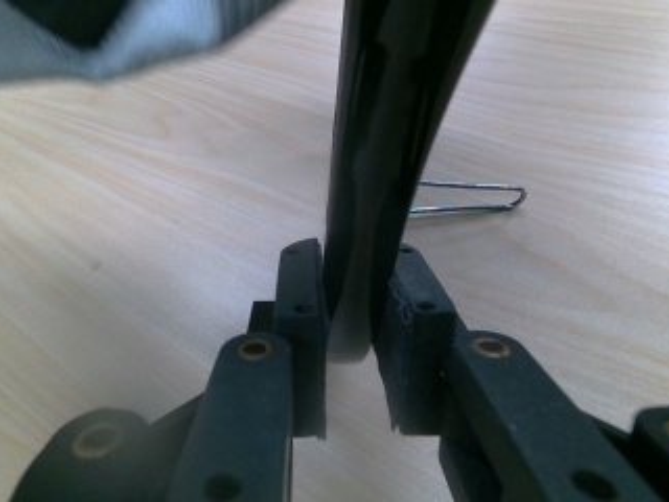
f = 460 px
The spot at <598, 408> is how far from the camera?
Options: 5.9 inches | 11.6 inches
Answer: 5.9 inches
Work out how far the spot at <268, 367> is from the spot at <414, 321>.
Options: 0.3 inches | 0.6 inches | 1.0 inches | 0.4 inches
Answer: 1.0 inches
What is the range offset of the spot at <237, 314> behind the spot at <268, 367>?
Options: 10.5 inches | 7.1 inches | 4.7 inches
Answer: 4.7 inches
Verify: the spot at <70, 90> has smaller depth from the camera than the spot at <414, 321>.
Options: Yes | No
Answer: No
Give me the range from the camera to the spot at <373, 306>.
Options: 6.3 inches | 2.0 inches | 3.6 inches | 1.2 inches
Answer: 3.6 inches
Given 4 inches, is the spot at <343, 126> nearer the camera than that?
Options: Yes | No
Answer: Yes
